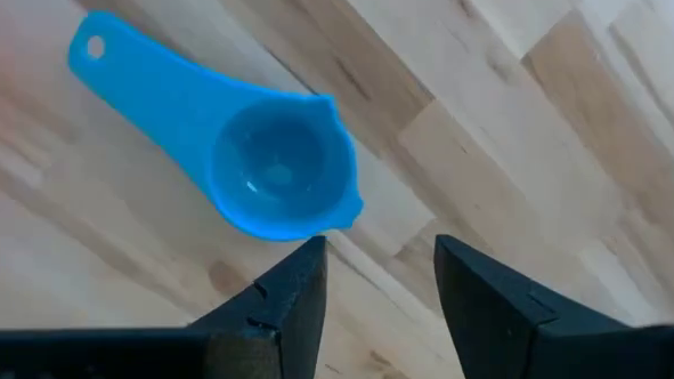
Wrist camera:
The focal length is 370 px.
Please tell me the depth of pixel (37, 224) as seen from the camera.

Looks like 0.198 metres.

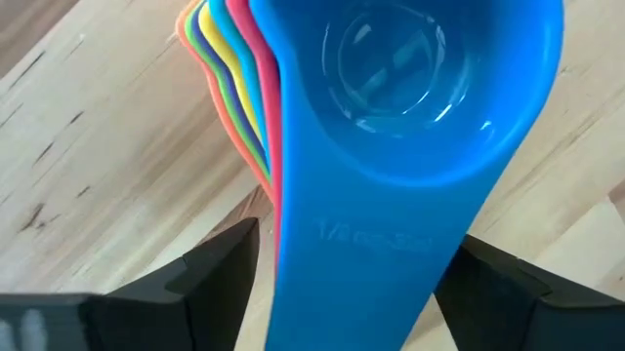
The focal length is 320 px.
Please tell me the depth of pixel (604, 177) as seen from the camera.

Looks like 0.163 metres.

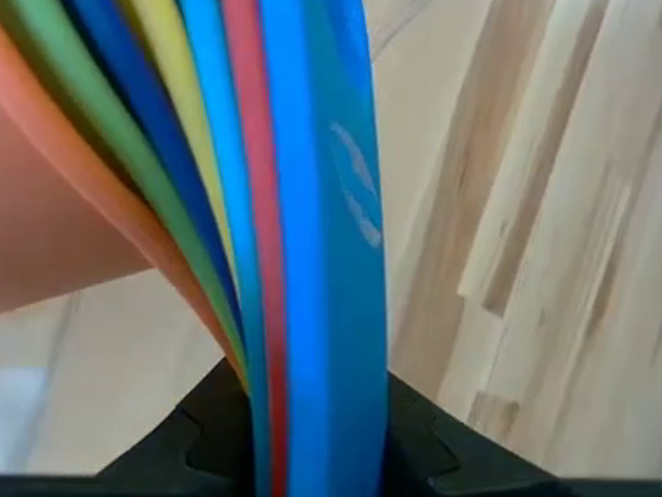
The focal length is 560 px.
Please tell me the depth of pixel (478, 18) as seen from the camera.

Looks like 0.256 metres.

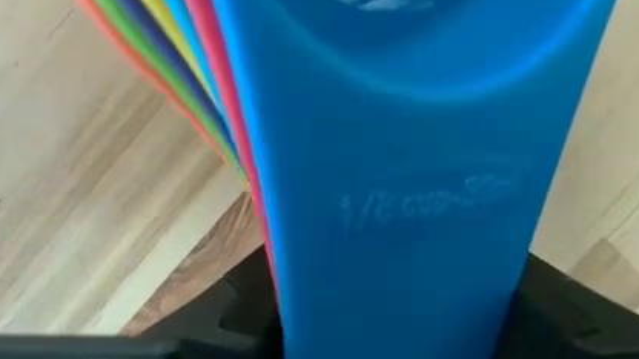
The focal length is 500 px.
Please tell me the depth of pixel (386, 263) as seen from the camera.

Looks like 0.067 metres.

